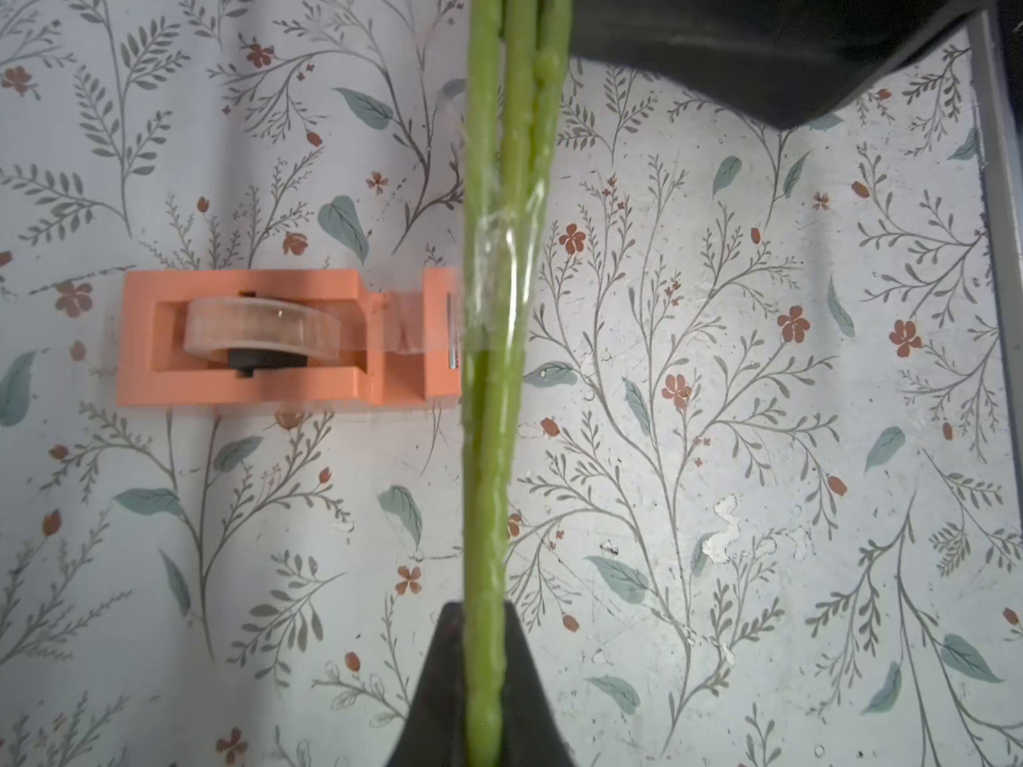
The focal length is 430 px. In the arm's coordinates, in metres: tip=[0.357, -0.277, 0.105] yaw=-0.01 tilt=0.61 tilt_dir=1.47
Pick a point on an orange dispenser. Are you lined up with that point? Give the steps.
Orange dispenser: pixel (379, 358)
Going straight down, the gripper lands at: (475, 531)
Gap right in the picture ≈ -0.035 m
Gap up in the picture ≈ 0.065 m
Picture right, in the arm's axes = (cos(yaw), sin(yaw)) = (cos(-0.01), sin(-0.01)) = (1.000, -0.010)
Picture up, in the arm's axes = (-sin(yaw), cos(yaw)) = (0.010, 1.000)
Move = gap right * picture right + gap up * picture up = -0.035 * (1.000, -0.010) + 0.065 * (0.010, 1.000) = (-0.034, 0.065) m
Target = tip + move = (0.357, -0.277) + (-0.034, 0.065) = (0.323, -0.212) m
Length of the move = sqrt((-0.034)^2 + 0.065^2) = 0.073 m
Lined up (within 0.02 m)? 0.073 >= 0.02, so no
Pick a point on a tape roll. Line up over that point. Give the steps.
Tape roll: pixel (226, 323)
Going straight down, the gripper lands at: (475, 531)
Gap right in the picture ≈ -0.082 m
Gap up in the picture ≈ 0.073 m
Picture right, in the arm's axes = (cos(yaw), sin(yaw)) = (cos(-0.01), sin(-0.01)) = (1.000, -0.010)
Picture up, in the arm's axes = (-sin(yaw), cos(yaw)) = (0.010, 1.000)
Move = gap right * picture right + gap up * picture up = -0.082 * (1.000, -0.010) + 0.073 * (0.010, 1.000) = (-0.081, 0.074) m
Target = tip + move = (0.357, -0.277) + (-0.081, 0.074) = (0.276, -0.203) m
Length of the move = sqrt((-0.081)^2 + 0.074^2) = 0.110 m
Lined up before moving (within 0.02 m)? 0.110 >= 0.02, so no
